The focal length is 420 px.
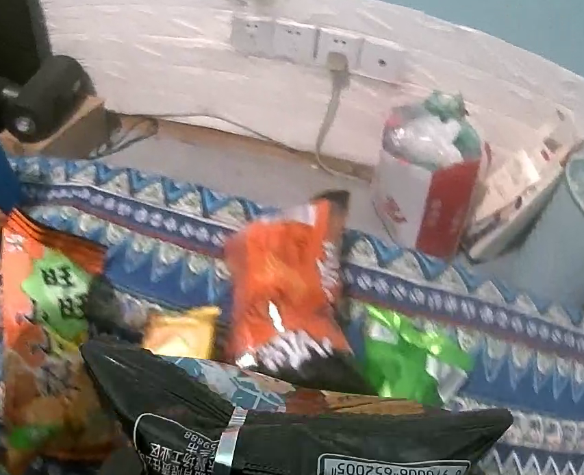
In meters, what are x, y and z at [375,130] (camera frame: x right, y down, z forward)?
(0.177, -0.231, 0.873)

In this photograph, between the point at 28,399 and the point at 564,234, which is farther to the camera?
the point at 564,234

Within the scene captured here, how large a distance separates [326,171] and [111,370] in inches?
36.21

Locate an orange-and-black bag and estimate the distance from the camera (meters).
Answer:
(287, 298), 0.224 meters

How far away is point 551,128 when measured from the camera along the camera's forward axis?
27.08 inches

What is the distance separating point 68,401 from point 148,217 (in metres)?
0.17

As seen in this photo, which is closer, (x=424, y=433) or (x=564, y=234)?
(x=424, y=433)

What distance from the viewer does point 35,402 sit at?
7.27 inches

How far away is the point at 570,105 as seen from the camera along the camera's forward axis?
0.67m

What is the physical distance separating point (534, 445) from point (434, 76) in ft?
2.23

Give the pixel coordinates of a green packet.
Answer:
(407, 356)

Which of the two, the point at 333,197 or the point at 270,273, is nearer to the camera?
the point at 270,273

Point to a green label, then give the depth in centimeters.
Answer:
[57,286], 23.1 centimeters

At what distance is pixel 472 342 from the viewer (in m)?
0.29

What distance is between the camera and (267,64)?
829 millimetres

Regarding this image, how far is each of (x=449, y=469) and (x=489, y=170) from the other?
84.9 cm

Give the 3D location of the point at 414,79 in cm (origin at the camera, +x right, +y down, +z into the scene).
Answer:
(23.7, -31.2, 76.2)

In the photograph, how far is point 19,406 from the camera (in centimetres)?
18.0

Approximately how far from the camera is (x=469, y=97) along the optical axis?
29.39 inches

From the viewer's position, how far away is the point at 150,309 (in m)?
0.29
